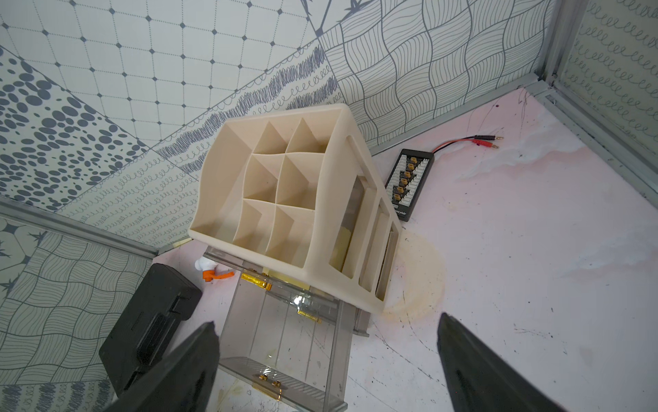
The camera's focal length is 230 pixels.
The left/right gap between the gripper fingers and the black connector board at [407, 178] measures 6.5 in to the right.
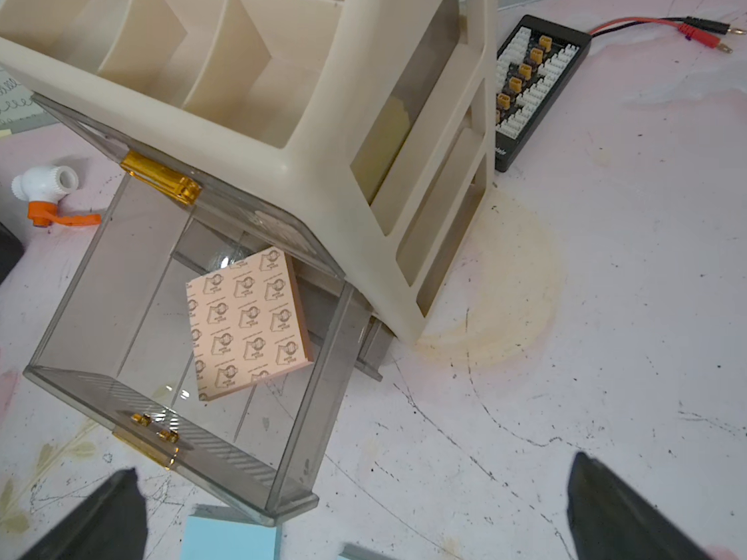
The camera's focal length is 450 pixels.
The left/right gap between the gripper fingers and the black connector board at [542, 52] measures 6.7 in to the right.
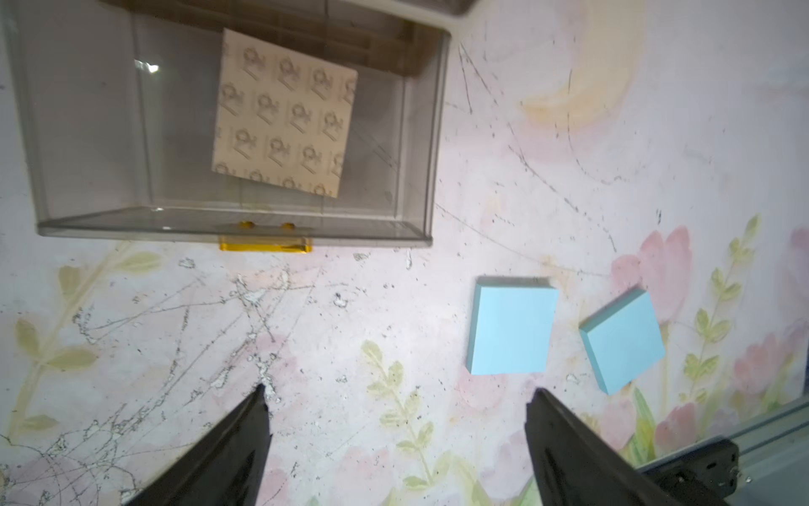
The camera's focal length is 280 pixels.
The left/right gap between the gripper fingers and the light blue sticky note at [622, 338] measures 8.8 in to the right.
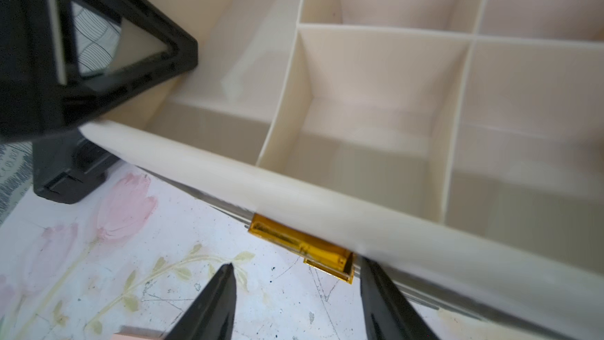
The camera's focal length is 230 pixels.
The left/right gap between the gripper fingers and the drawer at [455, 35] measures 1.9 in to the right.
